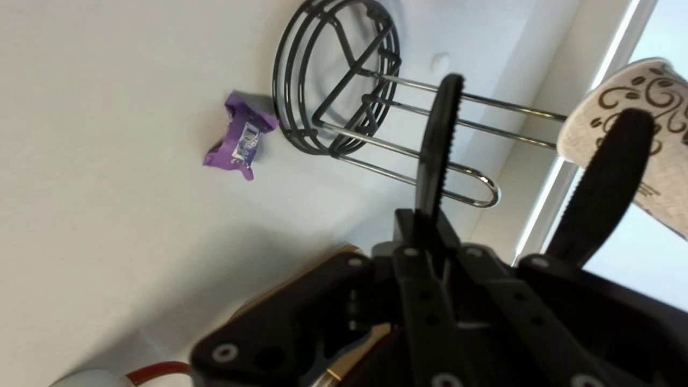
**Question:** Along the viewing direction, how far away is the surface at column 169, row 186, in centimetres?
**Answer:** 31.6 cm

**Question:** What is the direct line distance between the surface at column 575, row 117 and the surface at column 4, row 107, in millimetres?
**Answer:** 354 mm

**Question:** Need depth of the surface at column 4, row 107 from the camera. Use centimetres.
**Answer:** 22.1 cm

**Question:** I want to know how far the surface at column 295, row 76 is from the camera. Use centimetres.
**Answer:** 36.9 cm

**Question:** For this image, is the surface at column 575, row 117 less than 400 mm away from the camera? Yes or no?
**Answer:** Yes

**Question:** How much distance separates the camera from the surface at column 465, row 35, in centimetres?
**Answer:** 61.8 cm

